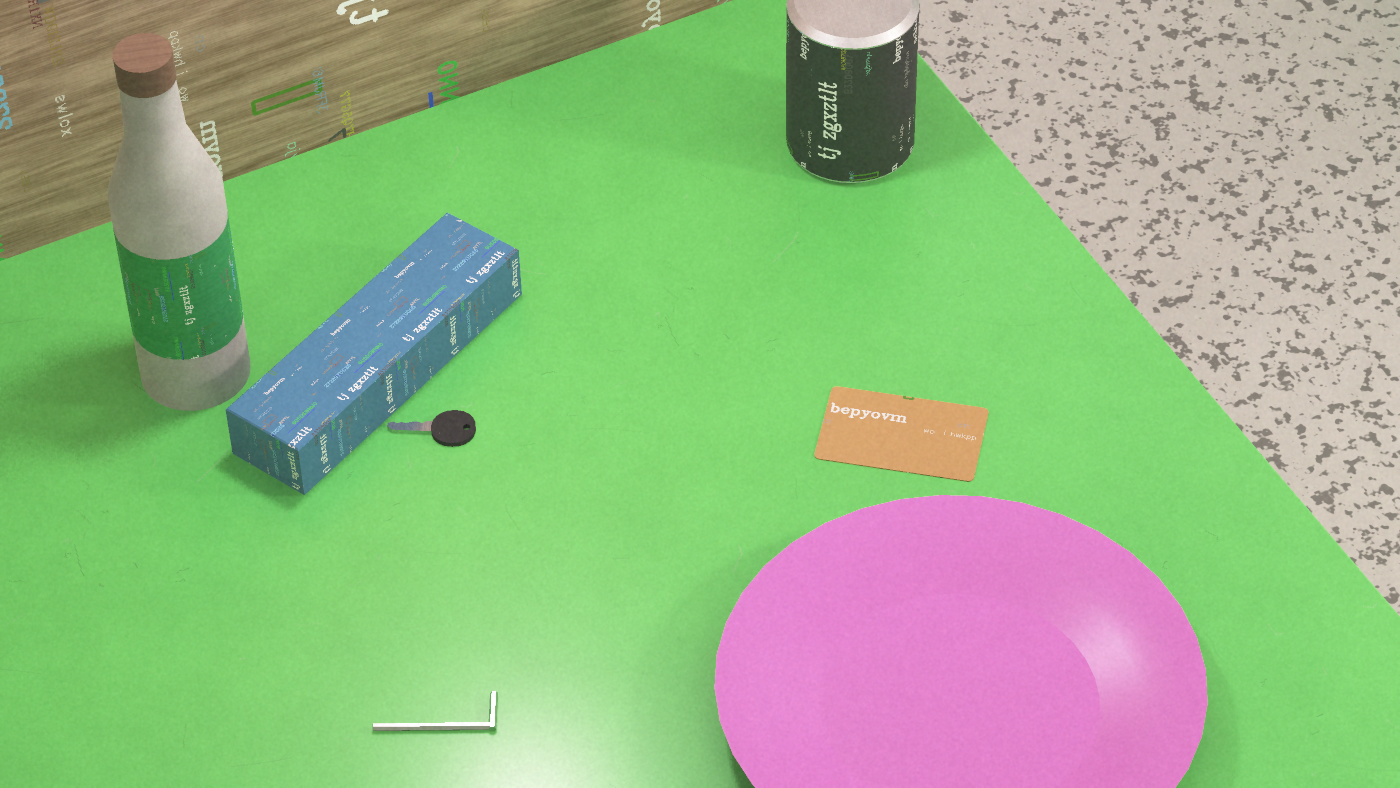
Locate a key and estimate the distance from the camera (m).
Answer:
(442, 428), 1.975 m

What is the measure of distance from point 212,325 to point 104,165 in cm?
16.3

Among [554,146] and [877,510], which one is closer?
[877,510]

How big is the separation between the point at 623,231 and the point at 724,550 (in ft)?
0.81

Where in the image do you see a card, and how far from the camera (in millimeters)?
(902, 433), 1970 millimeters

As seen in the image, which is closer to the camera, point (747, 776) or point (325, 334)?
point (747, 776)

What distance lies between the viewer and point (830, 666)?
1.86 m

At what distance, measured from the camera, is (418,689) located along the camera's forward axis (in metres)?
1.86

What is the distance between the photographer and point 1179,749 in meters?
1.80

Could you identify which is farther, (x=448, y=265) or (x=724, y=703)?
(x=448, y=265)

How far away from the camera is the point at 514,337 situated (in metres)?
2.02

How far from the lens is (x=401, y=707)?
6.065 feet

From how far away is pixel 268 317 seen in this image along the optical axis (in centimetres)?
203.8

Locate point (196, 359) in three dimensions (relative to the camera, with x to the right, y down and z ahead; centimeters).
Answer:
(-26.9, -1.8, 196.3)

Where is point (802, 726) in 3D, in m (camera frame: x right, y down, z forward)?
(0.051, 0.165, 1.827)

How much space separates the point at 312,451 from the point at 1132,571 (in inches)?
17.02

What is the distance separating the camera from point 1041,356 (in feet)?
6.59

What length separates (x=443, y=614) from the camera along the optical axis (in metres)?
1.89

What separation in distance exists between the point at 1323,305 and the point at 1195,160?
202 millimetres
